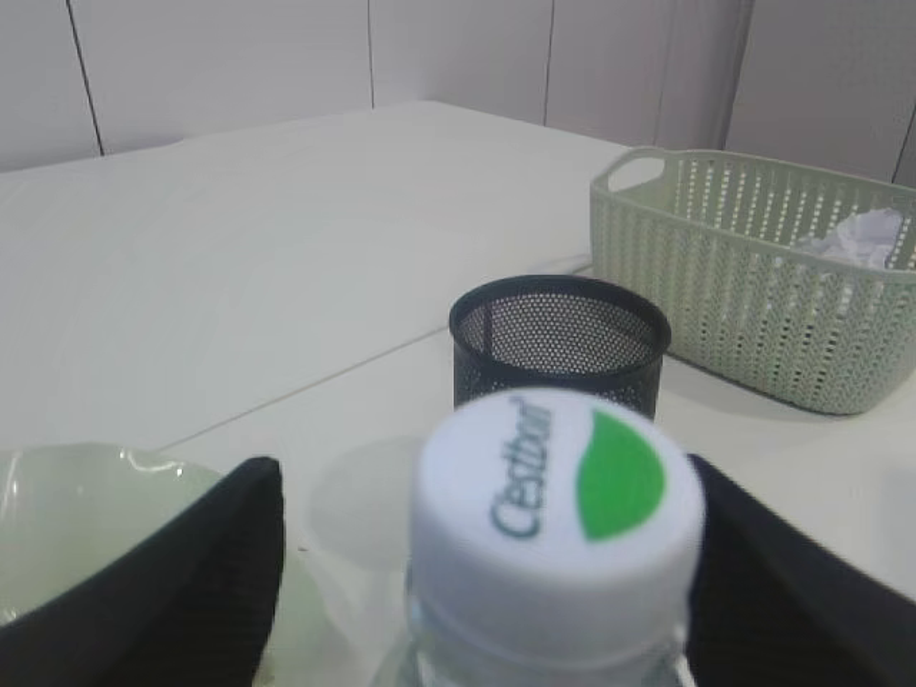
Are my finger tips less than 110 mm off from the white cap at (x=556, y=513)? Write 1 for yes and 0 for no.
1

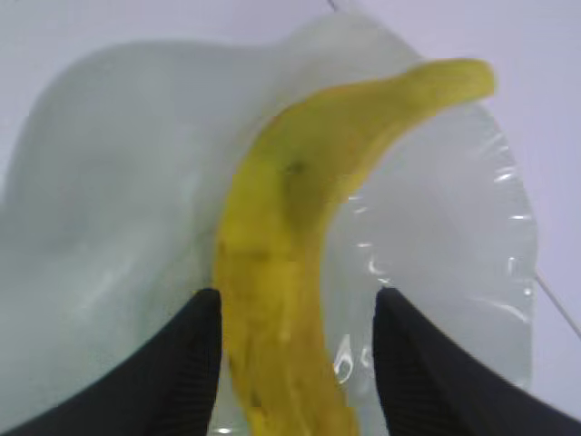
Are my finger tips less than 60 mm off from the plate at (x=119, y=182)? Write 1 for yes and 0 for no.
0

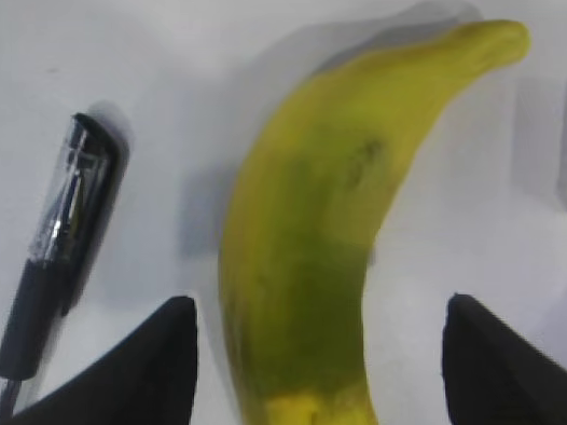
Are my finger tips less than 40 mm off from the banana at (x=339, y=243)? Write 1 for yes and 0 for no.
1

